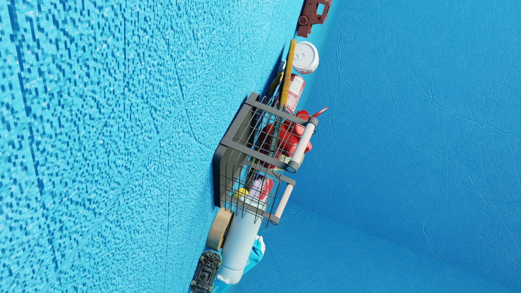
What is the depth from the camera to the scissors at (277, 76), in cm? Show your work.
Opposite edges: (285, 60), (270, 95)
Real size across the line of sight ≈ 9.3 cm
Apparent size = √((285 - 270)² + (95 - 60)²) = 38 px
Focal length ≈ 370 px
Depth = focal length × real size / apparent size = 370 × 9.3 / 38 = 90.6 cm
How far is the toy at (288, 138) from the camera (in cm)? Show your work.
Opposite edges: (261, 165), (327, 107)
Real size across the line of sight ≈ 24.0 cm
Apparent size = √((327 - 261)² + (165 - 107)²) = 88 px
Depth = focal length × real size / apparent size = 370 × 24.0 / 88 = 100.9 cm
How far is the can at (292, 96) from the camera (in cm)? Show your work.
Opposite edges: (304, 80), (286, 109)
Real size across the line of sight ≈ 9.7 cm
Apparent size = √((304 - 286)² + (109 - 80)²) = 34 px
Depth = focal length × real size / apparent size = 370 × 9.7 / 34 = 105.6 cm
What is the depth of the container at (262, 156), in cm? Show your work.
Opposite edges: (277, 109), (234, 212)
Real size across the line of sight ≈ 21.1 cm
Apparent size = √((277 - 234)² + (212 - 109)²) = 112 px
Depth = focal length × real size / apparent size = 370 × 21.1 / 112 = 69.7 cm
